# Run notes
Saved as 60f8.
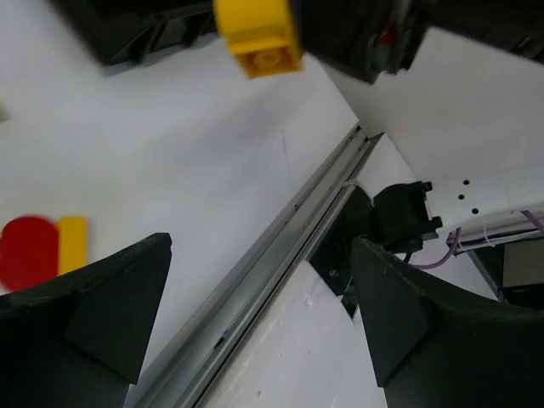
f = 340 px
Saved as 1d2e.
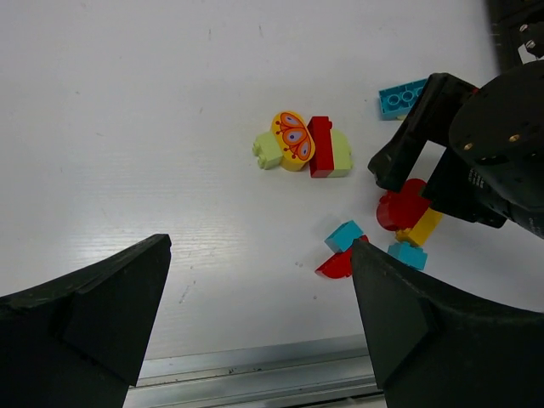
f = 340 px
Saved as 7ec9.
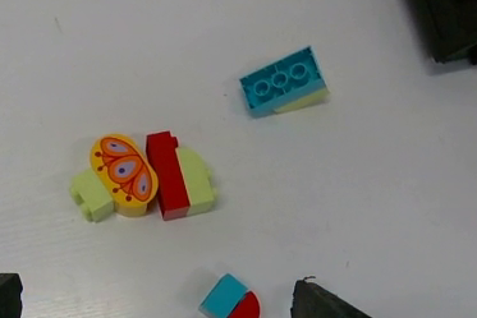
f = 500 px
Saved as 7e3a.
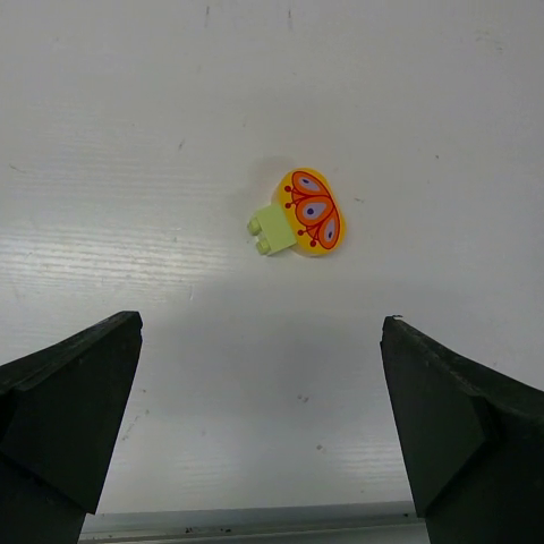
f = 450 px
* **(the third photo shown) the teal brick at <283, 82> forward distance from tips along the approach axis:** 29cm
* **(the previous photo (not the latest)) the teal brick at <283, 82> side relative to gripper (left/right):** right
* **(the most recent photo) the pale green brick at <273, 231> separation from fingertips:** 17cm
